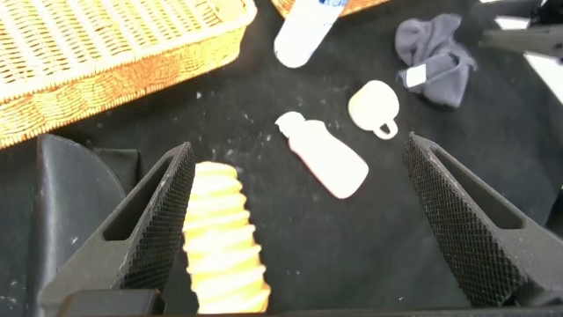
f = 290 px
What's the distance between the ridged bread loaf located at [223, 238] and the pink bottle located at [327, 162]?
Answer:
14.2 centimeters.
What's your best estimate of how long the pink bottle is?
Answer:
11.7 centimeters.
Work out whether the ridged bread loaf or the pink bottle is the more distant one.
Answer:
The pink bottle.
